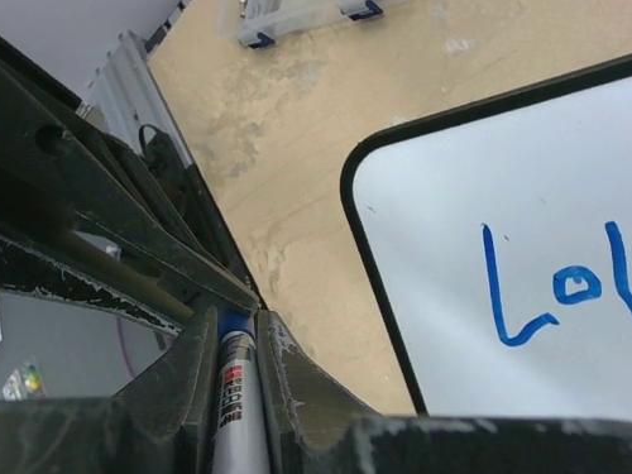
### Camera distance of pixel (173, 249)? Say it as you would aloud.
one hundred fifty-six millimetres

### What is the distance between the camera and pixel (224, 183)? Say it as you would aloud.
five hundred thirty-two millimetres

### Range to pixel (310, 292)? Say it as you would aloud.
four hundred forty-seven millimetres

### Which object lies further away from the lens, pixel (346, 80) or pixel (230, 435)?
pixel (346, 80)

